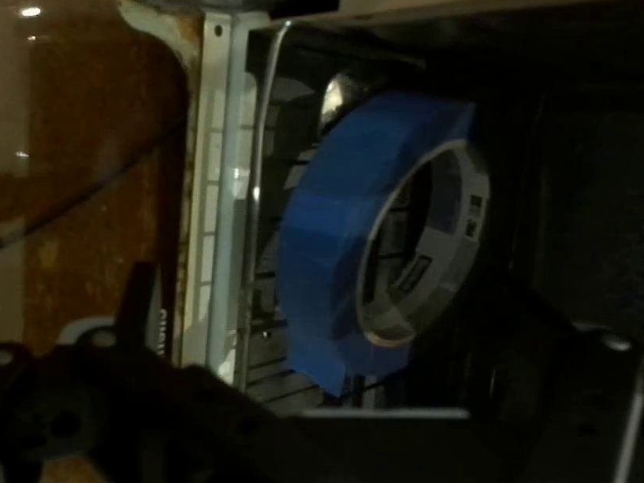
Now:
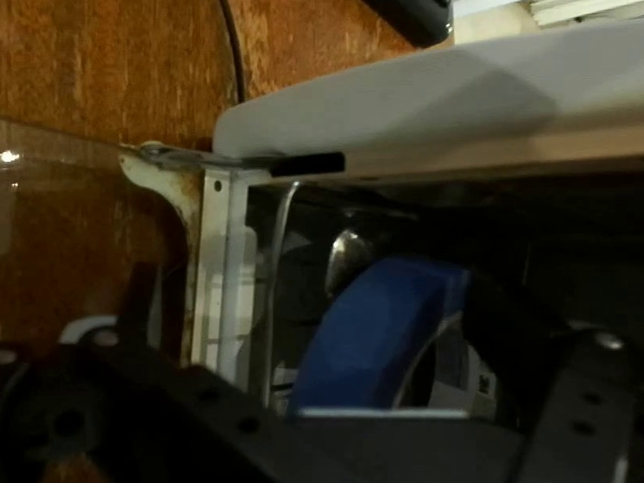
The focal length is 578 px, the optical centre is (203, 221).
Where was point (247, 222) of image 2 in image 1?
[247, 68]
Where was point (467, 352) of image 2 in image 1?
[461, 194]
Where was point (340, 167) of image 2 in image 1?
[335, 6]
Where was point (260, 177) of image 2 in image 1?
[259, 20]
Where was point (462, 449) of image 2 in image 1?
on the gripper
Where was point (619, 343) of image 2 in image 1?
on the gripper
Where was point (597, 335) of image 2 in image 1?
on the gripper
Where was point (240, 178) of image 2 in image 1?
[240, 22]
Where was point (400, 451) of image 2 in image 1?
on the gripper
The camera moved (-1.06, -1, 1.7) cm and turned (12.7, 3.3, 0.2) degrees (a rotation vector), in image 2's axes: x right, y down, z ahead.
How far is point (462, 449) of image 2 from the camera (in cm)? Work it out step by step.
Match in image 1: it moves with the camera, so can't triangulate
Depth by eye ≈ 8.8 cm
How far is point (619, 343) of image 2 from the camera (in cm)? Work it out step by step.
Match in image 1: it moves with the camera, so can't triangulate
Depth by eye ≈ 11.2 cm
